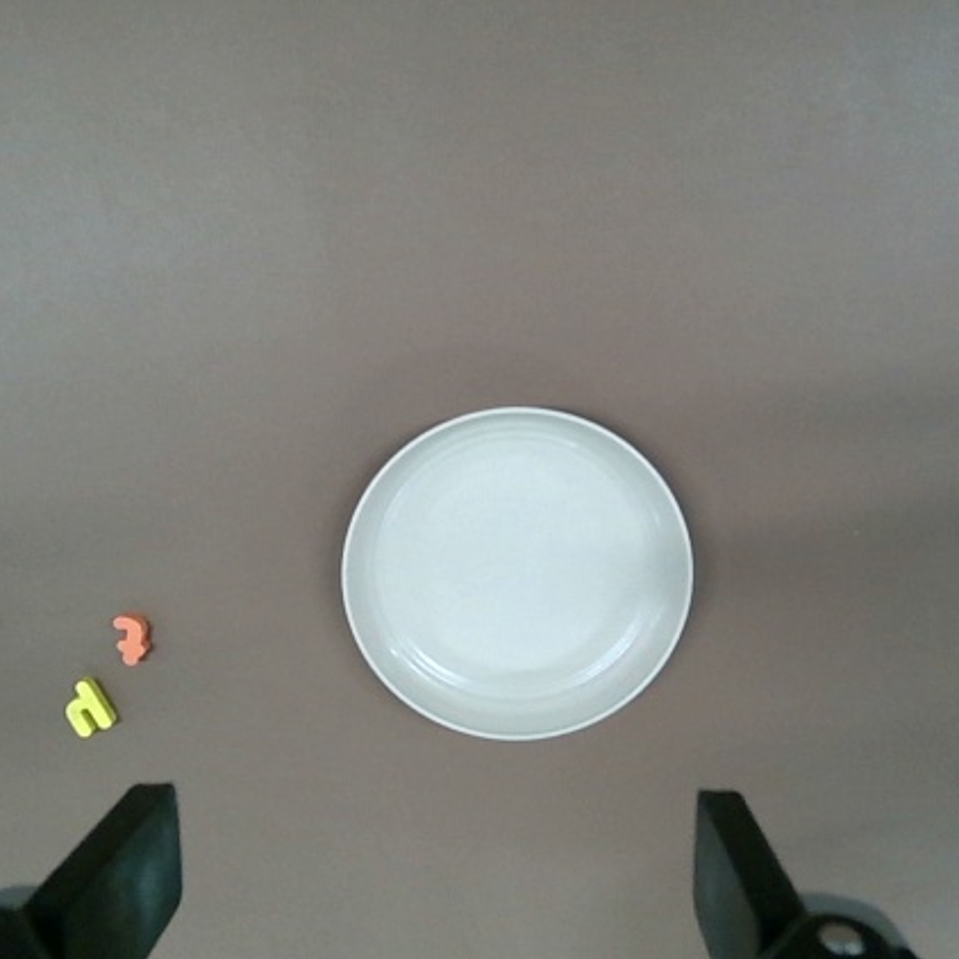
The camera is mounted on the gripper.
Q1. Robot self-check: advance 220 millimetres in gripper direction; still short of the beige plate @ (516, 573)? (yes/no)
A1. Yes.

Q2. Lateral offset direction of the beige plate relative to the TCP: left or right?
A2. Right.

